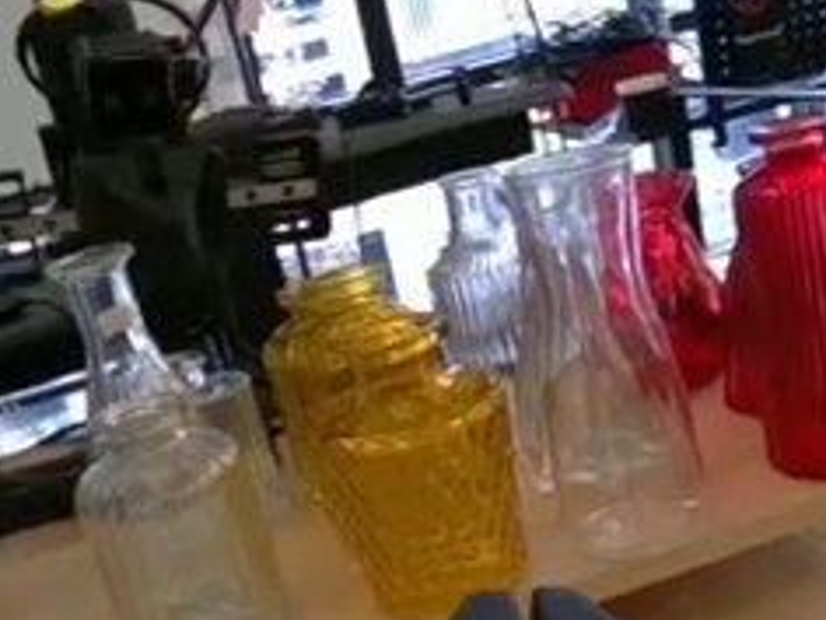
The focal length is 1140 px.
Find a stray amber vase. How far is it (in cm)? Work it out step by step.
Pixel: (418, 481)
Edge pixels: (411, 391), (433, 618)
Size in pixels = √((433 − 411)² + (618 − 391)²) = 228 px
True size ≈ 8.6 cm
Depth = focal length × true size / size in pixels = 1140 × 8.6 / 228 = 43.0 cm
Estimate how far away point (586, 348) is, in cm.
41.1
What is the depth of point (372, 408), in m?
0.398
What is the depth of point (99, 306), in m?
0.441
